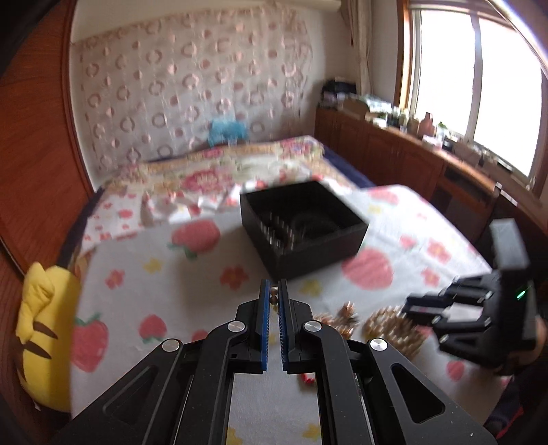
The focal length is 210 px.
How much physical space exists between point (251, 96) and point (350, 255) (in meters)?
1.969

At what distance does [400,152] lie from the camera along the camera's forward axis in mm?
1220

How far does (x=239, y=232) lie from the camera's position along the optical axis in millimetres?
309

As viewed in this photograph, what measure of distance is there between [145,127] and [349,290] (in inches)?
80.83

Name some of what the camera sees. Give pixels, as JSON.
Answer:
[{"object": "thin pearl strand", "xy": [274, 297]}, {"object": "yellow plush toy", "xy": [45, 329]}]

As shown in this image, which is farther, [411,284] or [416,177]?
[416,177]

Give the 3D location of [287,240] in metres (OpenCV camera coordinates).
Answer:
(0.018, 0.009, 0.269)

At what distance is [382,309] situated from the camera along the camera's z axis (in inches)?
8.38

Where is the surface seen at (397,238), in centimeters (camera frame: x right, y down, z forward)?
(20.5, 0.9, 30.6)

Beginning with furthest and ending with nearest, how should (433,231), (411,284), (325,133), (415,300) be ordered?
1. (325,133)
2. (433,231)
3. (411,284)
4. (415,300)

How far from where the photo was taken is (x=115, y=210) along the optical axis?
72.7 centimetres

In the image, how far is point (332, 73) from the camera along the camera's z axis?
1730mm

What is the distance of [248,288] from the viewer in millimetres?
236

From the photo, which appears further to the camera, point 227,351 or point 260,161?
point 260,161

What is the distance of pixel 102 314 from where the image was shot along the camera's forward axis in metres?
0.186

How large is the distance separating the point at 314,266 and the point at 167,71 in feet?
6.556

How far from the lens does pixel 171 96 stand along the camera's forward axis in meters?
1.410

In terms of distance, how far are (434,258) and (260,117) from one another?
2.004 meters
